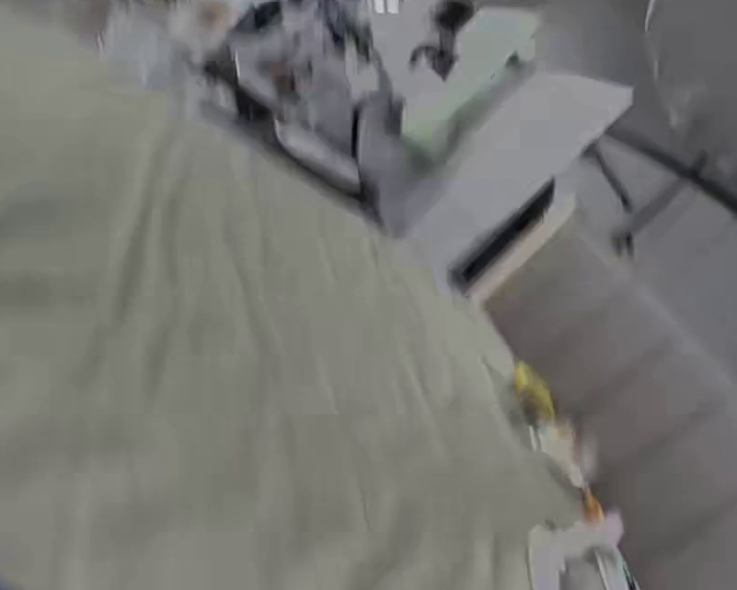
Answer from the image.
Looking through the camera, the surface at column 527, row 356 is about 115.0 centimeters away.
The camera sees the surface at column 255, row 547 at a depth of 23.2 centimeters.
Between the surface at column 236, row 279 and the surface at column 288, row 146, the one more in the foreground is the surface at column 236, row 279.
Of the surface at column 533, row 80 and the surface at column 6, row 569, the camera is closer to the surface at column 6, row 569.
